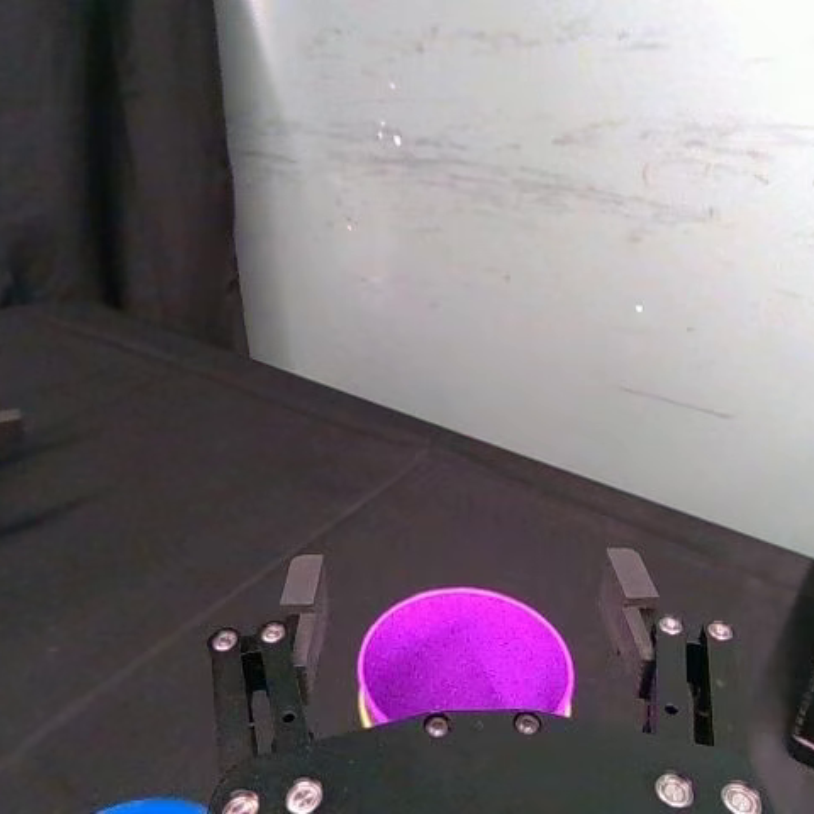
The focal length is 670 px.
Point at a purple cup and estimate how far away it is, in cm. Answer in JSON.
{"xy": [451, 648], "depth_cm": 22.7}
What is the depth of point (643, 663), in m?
0.151
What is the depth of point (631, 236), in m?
0.646
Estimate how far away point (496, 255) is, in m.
0.749
